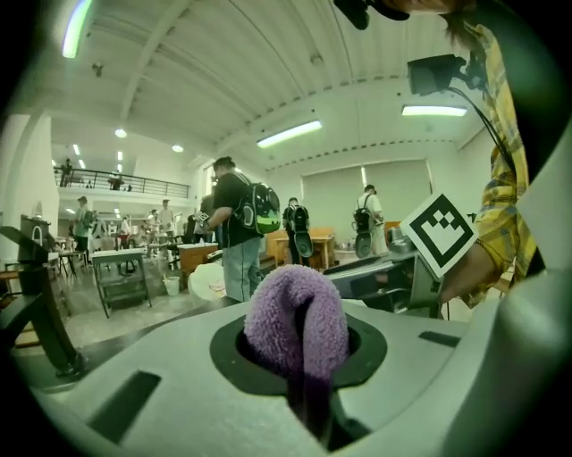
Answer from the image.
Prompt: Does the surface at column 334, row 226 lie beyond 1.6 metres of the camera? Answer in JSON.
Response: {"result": true}

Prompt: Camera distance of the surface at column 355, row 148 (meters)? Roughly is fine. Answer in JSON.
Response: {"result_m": 3.1}

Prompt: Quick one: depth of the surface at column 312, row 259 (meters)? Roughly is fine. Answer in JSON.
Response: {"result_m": 3.2}

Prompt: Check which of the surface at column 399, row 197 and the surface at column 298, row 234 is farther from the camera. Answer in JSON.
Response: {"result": "surface at column 399, row 197"}

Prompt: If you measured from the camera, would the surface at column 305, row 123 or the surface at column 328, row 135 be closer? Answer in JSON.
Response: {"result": "surface at column 305, row 123"}

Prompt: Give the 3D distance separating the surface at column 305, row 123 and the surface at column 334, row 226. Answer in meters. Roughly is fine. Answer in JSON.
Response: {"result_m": 2.6}

